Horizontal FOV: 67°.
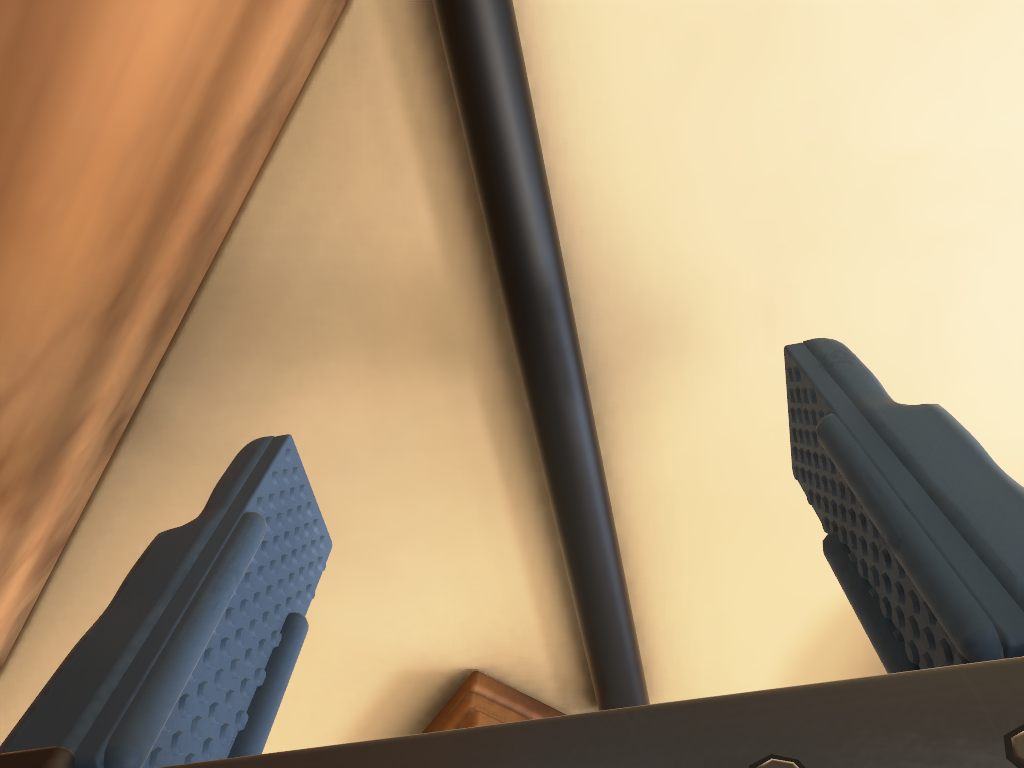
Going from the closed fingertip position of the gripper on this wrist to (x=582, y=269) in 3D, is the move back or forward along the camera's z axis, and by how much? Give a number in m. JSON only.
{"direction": "forward", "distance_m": 0.033}

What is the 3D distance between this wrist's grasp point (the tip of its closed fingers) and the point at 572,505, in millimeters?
48

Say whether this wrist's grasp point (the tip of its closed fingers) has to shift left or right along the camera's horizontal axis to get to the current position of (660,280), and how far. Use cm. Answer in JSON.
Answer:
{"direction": "right", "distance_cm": 3.0}

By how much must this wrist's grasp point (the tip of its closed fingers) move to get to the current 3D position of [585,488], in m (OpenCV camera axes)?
(0.013, 0.013, 0.042)

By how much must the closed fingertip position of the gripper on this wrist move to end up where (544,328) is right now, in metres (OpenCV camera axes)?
(0.002, -0.026, 0.024)

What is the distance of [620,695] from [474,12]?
0.183 meters

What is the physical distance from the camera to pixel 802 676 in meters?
0.239

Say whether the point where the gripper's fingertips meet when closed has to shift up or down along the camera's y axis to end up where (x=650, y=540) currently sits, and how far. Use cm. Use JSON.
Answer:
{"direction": "down", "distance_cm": 3.1}

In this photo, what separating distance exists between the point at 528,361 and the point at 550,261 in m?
0.025

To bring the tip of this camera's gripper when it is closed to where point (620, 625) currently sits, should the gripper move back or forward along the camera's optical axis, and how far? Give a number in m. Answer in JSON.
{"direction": "forward", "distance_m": 0.062}

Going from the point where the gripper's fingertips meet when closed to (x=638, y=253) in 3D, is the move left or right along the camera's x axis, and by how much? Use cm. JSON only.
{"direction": "right", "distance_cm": 2.4}

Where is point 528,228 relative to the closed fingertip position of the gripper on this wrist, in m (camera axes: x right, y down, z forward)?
(-0.002, -0.047, 0.014)

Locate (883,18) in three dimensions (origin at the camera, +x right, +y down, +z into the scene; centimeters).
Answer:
(7.7, -7.6, 16.0)

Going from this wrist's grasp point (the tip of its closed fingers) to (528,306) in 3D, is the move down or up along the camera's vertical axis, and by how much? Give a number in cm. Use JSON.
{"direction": "up", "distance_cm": 3.1}

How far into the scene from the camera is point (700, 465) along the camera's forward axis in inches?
8.19

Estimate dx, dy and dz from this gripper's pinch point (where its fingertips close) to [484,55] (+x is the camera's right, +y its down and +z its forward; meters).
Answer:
(-0.011, -0.078, -0.001)

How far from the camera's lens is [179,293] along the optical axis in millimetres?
180

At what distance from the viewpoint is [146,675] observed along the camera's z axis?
0.316ft

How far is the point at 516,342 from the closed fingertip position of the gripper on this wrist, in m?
0.038
